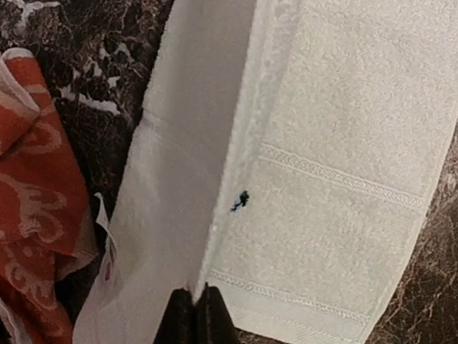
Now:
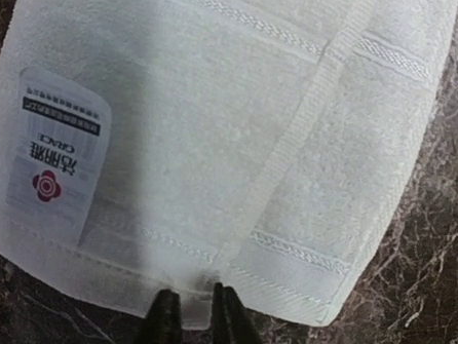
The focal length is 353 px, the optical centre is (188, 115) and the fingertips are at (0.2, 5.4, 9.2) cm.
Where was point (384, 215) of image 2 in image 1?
[391, 287]
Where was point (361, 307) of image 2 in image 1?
[378, 342]
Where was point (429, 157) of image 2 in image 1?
[421, 250]
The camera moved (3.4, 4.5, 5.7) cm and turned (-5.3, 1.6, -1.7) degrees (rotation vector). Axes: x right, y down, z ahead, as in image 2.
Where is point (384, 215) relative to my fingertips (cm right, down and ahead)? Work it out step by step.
Match in image 1: (391, 287)
Lens distortion: too large to triangulate
Estimated depth ≈ 10.1 cm
Right of the camera ≈ 6.5 cm
Down from the camera ≈ 3.3 cm
From the fingertips = (right, down, depth) - fingertips = (6.5, 3.3, 10.1) - (0.2, 5.4, 9.2) = (6.3, -2.1, 0.9) cm
Between the fingers? no
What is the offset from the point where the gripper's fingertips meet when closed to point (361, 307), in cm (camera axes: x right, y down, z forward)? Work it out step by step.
Match in image 1: (378, 342)
Lens distortion: too large to triangulate
Estimated depth ≈ 11.0 cm
Right of the camera ≈ 6.7 cm
Down from the camera ≈ 7.4 cm
From the fingertips = (right, down, depth) - fingertips = (6.7, 7.4, 11.0) - (0.2, 5.4, 9.2) = (6.5, 2.0, 1.8) cm
Between the fingers? no
